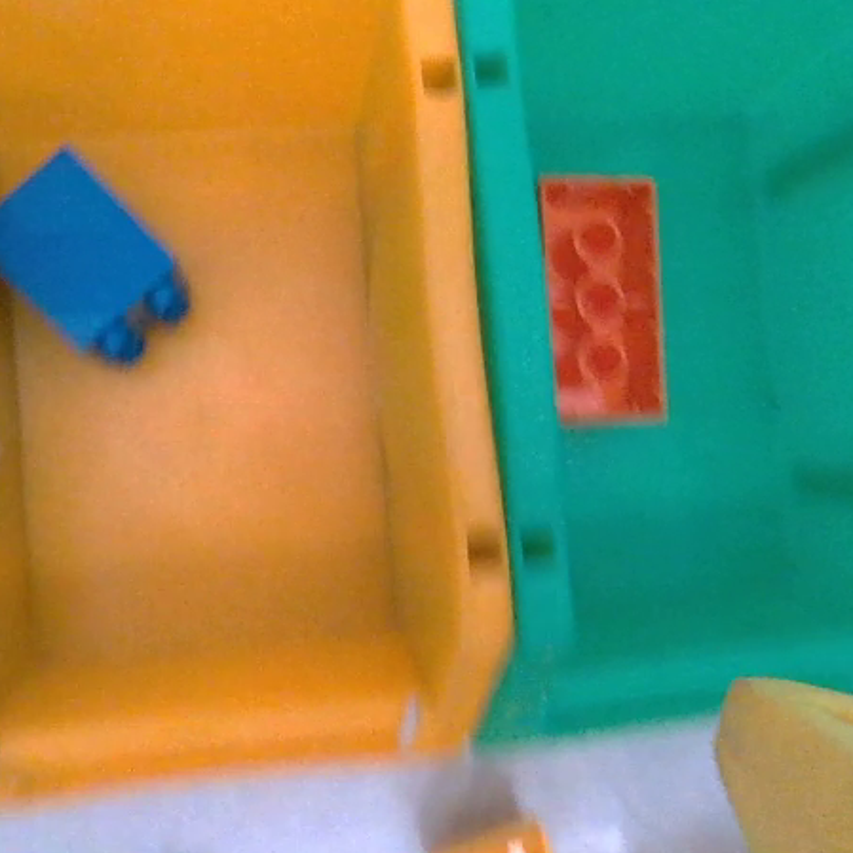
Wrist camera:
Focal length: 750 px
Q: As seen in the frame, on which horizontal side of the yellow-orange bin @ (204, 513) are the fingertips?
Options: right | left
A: right
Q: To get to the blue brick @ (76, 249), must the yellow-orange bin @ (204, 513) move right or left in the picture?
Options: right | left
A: left
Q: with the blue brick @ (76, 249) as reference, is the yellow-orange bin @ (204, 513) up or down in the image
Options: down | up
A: down
